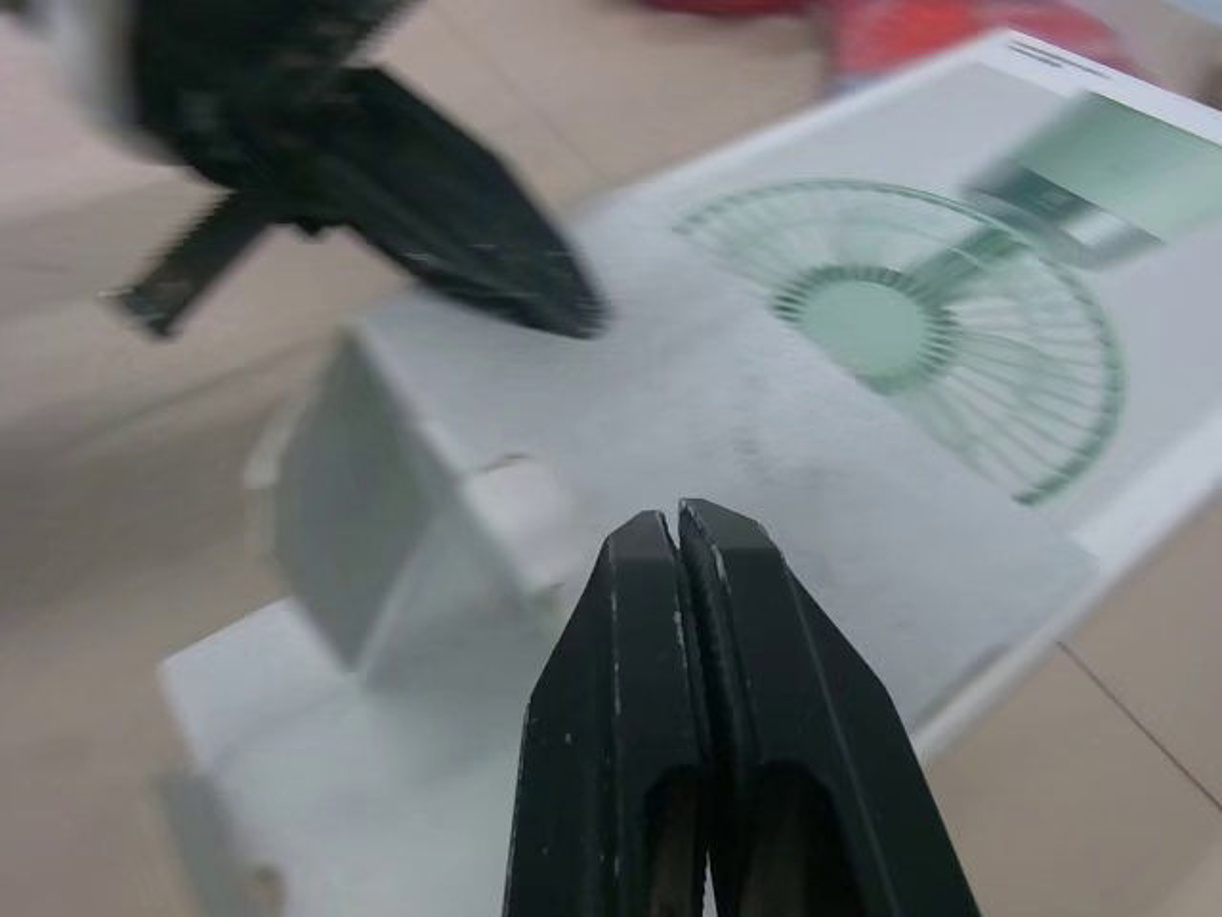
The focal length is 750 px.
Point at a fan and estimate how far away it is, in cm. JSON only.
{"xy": [951, 316], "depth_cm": 16.5}
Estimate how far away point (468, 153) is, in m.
0.164
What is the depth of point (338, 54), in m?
0.145
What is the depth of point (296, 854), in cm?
18.4
